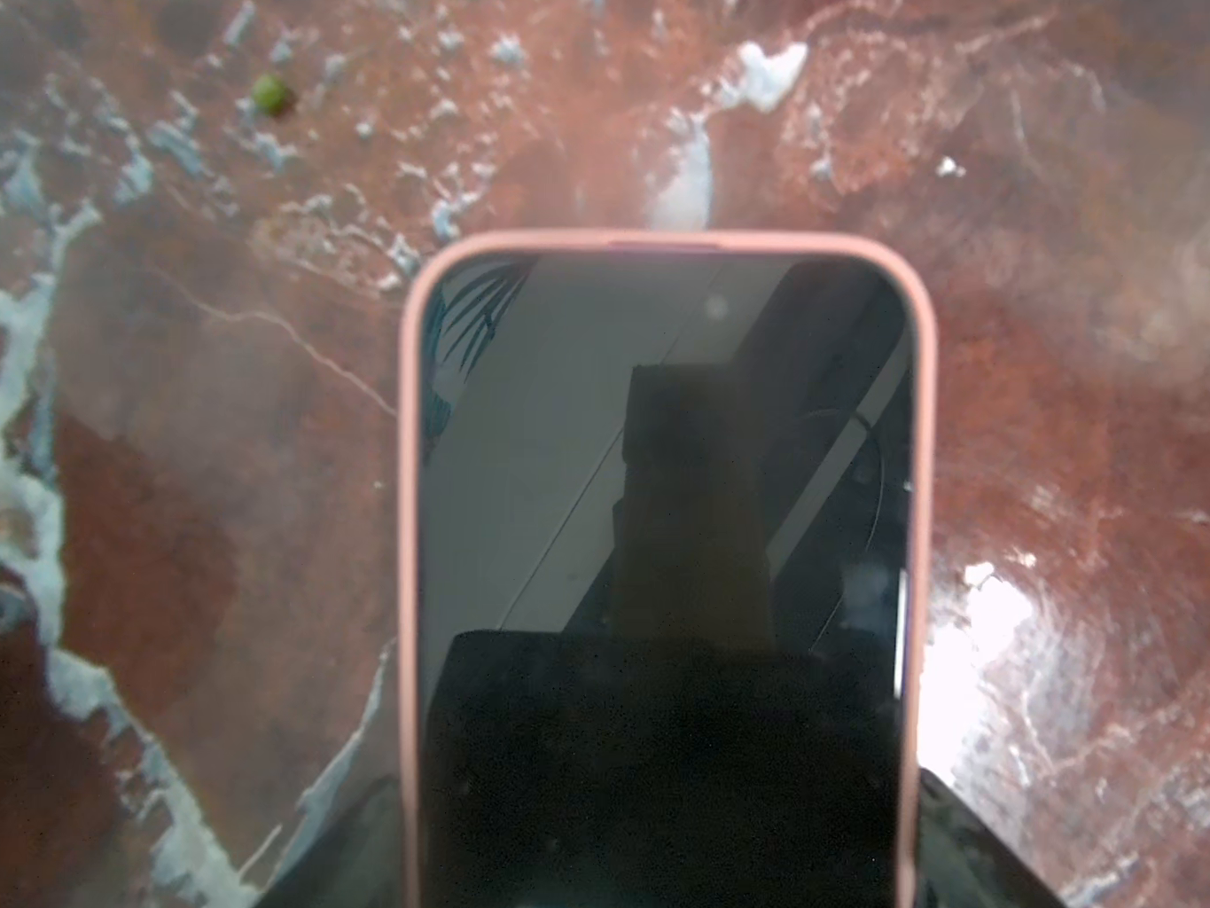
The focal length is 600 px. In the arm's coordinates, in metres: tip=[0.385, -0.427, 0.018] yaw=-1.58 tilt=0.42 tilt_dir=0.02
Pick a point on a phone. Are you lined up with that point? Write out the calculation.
Phone: at (668, 479)
Where the gripper would land: (650, 794)
Gap right in the image ≈ 0.003 m
Gap up in the image ≈ 0.048 m
Image right, in the arm's axes = (cos(yaw), sin(yaw)) = (cos(-1.58), sin(-1.58)) = (-0.009, -1.000)
Image up, in the arm's axes = (-sin(yaw), cos(yaw)) = (1.000, -0.009)
Move = gap right × image right + gap up × image up = 0.003 × (-0.009, -1.000) + 0.048 × (1.000, -0.009) = (0.048, -0.003) m
Target = tip + move = (0.385, -0.427) + (0.048, -0.003) = (0.433, -0.430) m
Distance to move = √(0.048² + (-0.003)²) = 0.048 m
Lined up (within 0.02 m)? 0.048 ≥ 0.02, so no
